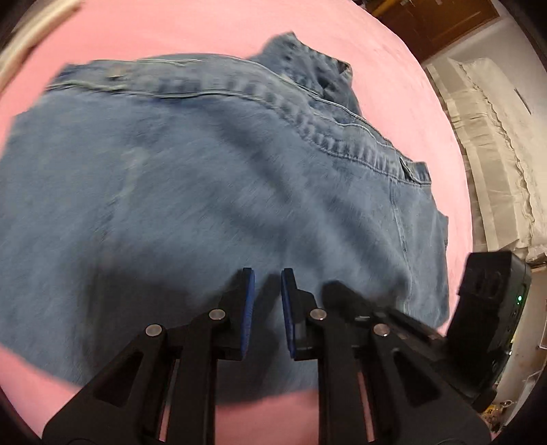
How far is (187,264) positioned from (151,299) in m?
0.033

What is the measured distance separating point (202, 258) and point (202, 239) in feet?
0.040

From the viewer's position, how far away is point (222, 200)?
0.131m

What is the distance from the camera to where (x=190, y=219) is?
0.124 metres

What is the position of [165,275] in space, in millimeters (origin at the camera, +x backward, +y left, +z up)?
(-113, 63, -32)

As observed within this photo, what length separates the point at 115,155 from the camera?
11.5 centimetres

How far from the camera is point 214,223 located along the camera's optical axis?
12.8 cm

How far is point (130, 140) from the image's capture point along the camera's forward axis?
119 mm

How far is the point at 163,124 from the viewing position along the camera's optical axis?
12.4cm

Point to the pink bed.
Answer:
(212,30)

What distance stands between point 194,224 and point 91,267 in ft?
0.252

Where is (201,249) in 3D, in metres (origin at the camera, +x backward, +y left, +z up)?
(-0.123, 0.041, -0.017)

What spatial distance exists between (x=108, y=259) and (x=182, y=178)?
0.072 meters

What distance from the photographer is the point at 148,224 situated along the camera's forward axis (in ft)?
0.380

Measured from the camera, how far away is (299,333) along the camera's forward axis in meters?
0.072
